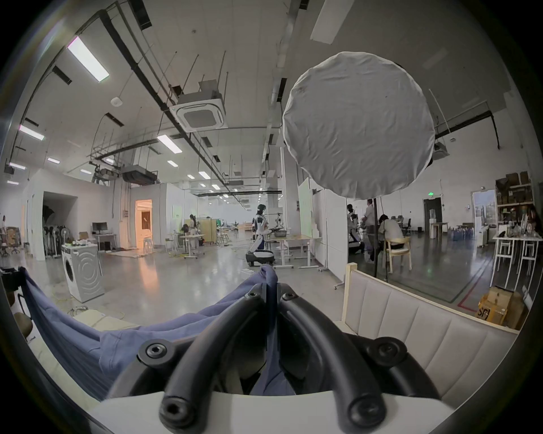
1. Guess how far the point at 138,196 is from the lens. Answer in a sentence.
From the look of it, the point at 138,196 is 18.5 ft from the camera.
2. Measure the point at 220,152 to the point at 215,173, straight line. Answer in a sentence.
The point at 220,152 and the point at 215,173 are 4.2 ft apart.
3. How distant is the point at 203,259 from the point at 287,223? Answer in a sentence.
Taking depth into account, the point at 287,223 and the point at 203,259 are 10.2 ft apart.
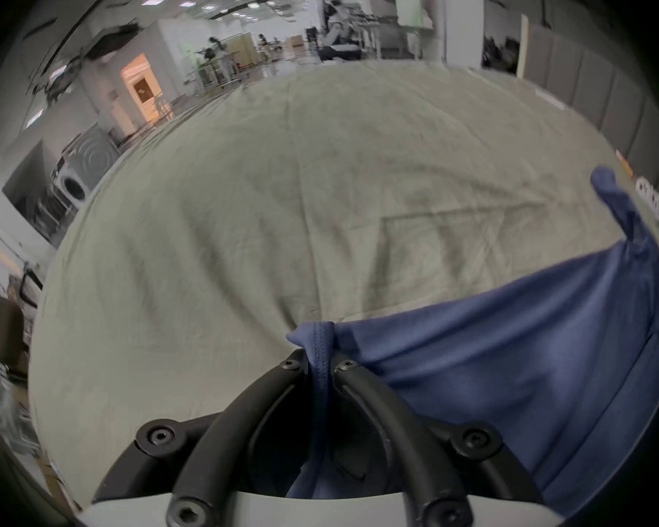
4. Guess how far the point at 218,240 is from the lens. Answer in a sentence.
From the look of it, the point at 218,240 is 0.5 ft from the camera.
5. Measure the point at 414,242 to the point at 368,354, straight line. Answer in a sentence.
The point at 414,242 and the point at 368,354 are 0.2 ft apart.
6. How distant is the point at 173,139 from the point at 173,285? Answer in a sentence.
Taking depth into account, the point at 173,285 and the point at 173,139 are 1.3 ft apart.
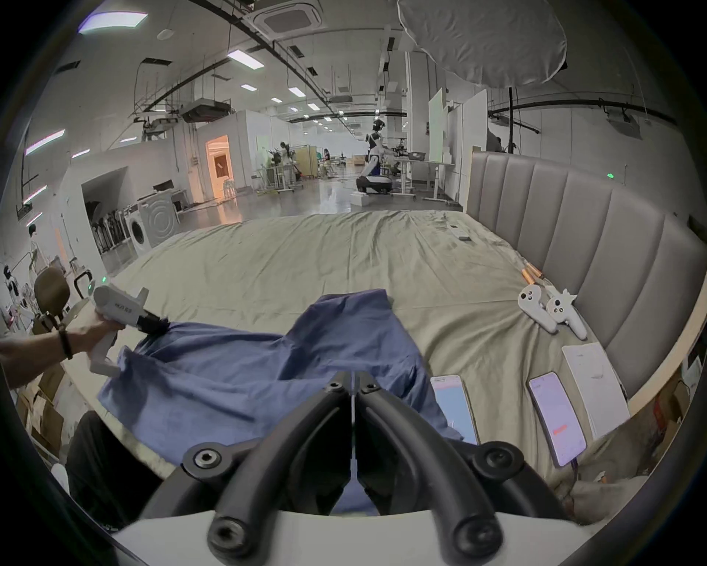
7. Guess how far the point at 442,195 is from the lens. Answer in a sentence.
From the look of it, the point at 442,195 is 11.9 ft from the camera.
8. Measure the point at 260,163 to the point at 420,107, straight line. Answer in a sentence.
The point at 260,163 and the point at 420,107 are 17.2 ft apart.
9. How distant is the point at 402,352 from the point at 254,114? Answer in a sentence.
Taking depth into account, the point at 254,114 and the point at 402,352 are 26.9 ft apart.
